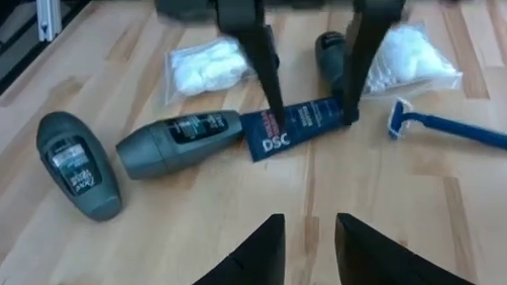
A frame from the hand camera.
Point to the blue DSC tube, then give the depth in centimeters.
=> 292,125, 29 cm
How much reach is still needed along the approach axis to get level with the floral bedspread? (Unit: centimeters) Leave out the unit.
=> floral bedspread not visible
